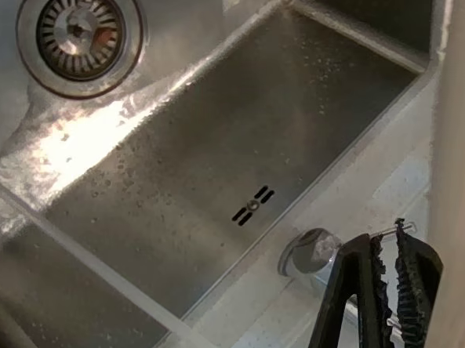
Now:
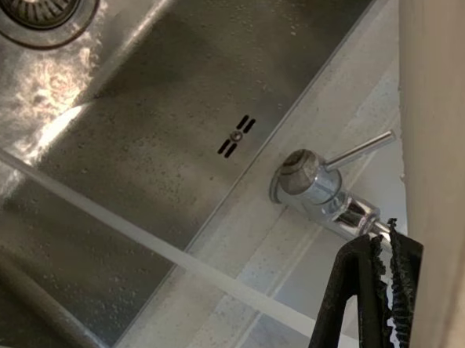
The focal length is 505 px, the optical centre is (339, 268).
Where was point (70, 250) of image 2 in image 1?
[64, 300]
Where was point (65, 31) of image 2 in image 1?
[99, 84]
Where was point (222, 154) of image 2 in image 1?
[236, 221]
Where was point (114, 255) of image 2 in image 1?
[110, 312]
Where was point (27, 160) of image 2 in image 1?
[36, 204]
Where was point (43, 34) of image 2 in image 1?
[77, 85]
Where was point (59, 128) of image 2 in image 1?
[76, 175]
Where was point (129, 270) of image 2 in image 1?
[123, 329]
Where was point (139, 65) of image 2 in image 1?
[165, 124]
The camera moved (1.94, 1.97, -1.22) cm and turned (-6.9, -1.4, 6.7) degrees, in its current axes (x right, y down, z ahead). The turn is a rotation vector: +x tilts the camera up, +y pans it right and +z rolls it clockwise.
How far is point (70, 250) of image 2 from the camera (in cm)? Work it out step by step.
Match in image 1: (64, 300)
Lens distortion: small
With the camera's turn undone = (64, 300) rotated by (6.9, 1.4, -6.7) degrees = (83, 270)
Parallax in y = 270 − 250 = 20 px
Pixels from centre = 270 − 268 = 2 px
Depth = (focal length × move down − pixels from centre × move ahead) ÷ parallax = (505 × 1.97 − 2 × (-1.22)) ÷ 20 = (994.85 − (-2.44)) ÷ 20 = 997.29 ÷ 20 = 49.9 cm
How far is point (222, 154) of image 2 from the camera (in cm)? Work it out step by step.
Match in image 1: (236, 221)
Lens distortion: small
With the camera's turn undone = (236, 221) rotated by (6.9, 1.4, -6.7) degrees = (239, 171)
Parallax in x = 239 − 222 = 17 px
Pixels from centre = 239 − 339 = -100 px
Depth = (focal length × move right − pixels from centre × move ahead) ÷ parallax = (505 × 1.94 − (-100) × (-1.22)) ÷ 17 = (979.7 − 122) ÷ 17 = 857.7 ÷ 17 = 50.5 cm
